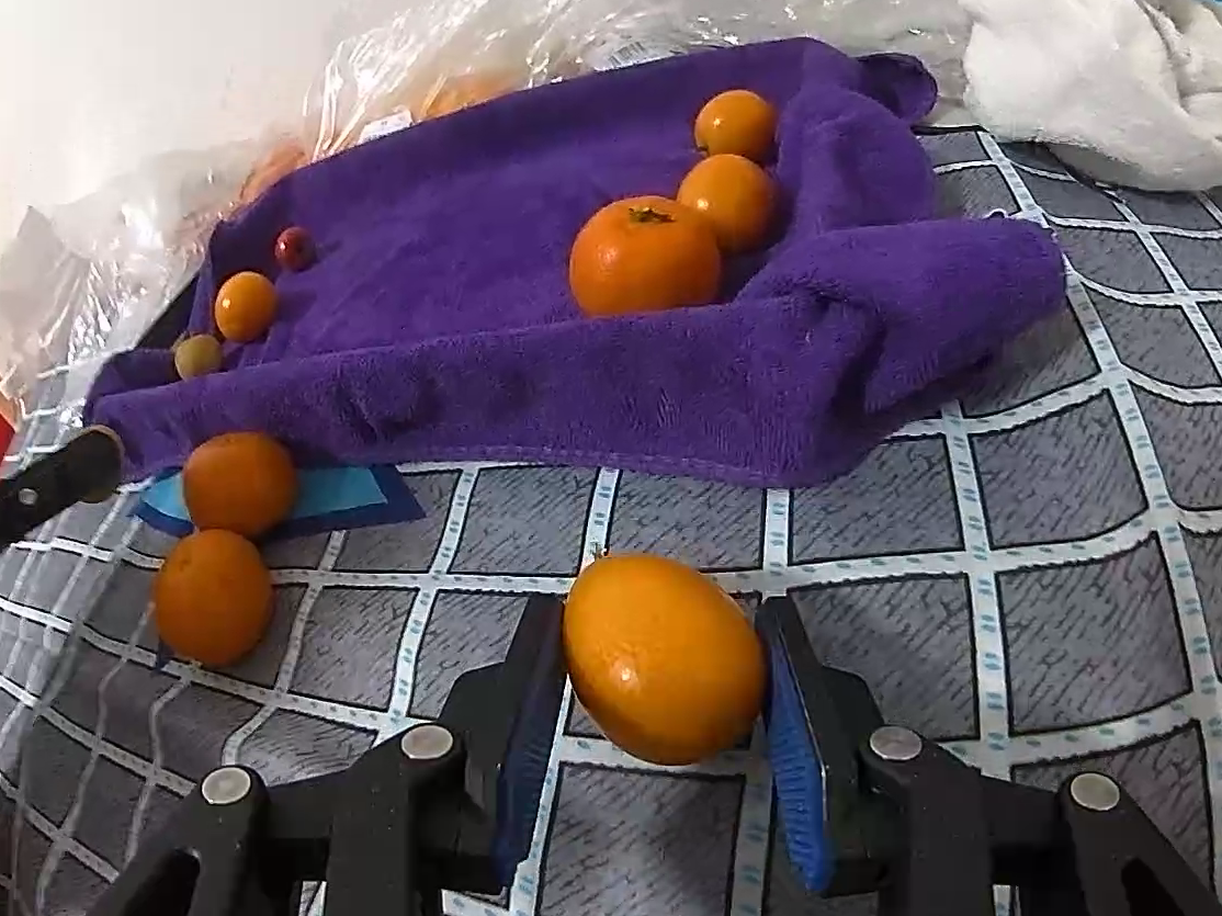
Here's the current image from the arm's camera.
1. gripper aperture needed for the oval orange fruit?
Something like 3.2 cm.
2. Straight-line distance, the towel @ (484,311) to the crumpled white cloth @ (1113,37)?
I get 24.1 cm.
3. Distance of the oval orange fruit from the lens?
About 10.0 cm from the camera.
